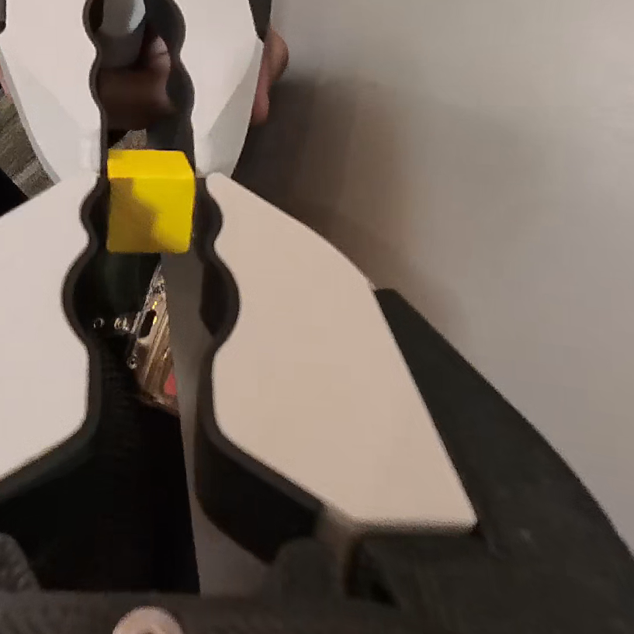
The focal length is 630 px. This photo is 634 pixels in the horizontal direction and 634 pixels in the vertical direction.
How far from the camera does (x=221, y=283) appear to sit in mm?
100

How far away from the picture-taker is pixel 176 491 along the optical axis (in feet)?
0.721

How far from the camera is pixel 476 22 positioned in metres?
0.189

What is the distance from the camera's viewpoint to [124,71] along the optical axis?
208mm

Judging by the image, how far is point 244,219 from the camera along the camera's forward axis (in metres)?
0.112

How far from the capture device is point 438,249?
0.166 metres

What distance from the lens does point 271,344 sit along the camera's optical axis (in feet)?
0.291

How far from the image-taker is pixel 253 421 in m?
0.078

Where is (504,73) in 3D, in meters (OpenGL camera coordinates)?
(0.048, 0.066, -0.177)

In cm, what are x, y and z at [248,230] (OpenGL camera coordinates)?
(-1.2, 1.5, -10.9)

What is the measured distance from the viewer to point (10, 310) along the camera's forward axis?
83 millimetres

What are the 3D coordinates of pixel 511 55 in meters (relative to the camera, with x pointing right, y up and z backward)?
(0.051, 0.071, -0.178)
